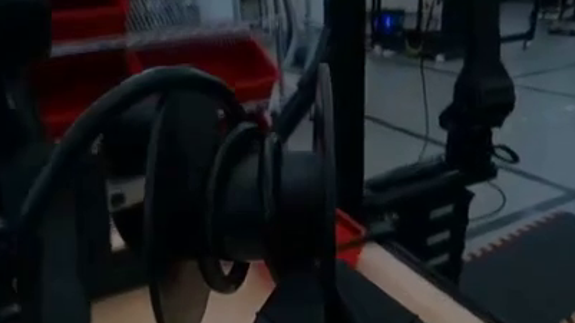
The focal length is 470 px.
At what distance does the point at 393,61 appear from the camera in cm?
530.1

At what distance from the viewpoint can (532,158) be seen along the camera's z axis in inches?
110.63

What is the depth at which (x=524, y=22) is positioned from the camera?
5.69 m

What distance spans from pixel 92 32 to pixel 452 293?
1.55 meters

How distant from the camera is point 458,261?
74.7 centimetres

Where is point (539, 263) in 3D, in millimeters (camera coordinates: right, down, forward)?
(985, 399, 1785)

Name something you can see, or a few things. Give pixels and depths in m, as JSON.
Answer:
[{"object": "black spool", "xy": [198, 207], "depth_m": 0.123}]

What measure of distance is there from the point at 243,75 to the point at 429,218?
1.50 m

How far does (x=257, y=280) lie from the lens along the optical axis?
20.81 inches

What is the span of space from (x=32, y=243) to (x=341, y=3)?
1.536 feet

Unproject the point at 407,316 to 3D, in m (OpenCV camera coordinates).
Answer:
(0.020, 0.025, 0.074)

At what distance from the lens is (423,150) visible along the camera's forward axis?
3091 millimetres

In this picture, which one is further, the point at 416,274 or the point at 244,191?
the point at 416,274

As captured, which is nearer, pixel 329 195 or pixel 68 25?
pixel 329 195

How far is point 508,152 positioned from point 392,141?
2590 mm

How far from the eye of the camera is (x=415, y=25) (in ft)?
17.10

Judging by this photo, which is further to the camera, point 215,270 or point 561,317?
point 561,317

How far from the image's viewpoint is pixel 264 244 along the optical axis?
119 mm
